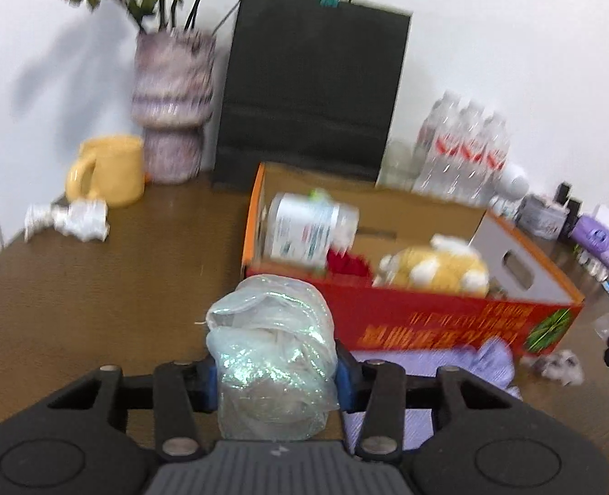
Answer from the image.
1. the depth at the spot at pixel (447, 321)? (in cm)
23.8 cm
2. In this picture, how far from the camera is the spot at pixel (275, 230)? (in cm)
32.0 cm
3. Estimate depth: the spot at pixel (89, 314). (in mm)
233 mm
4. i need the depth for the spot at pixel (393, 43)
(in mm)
431 mm
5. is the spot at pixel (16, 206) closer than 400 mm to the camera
No
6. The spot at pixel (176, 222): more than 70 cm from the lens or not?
No
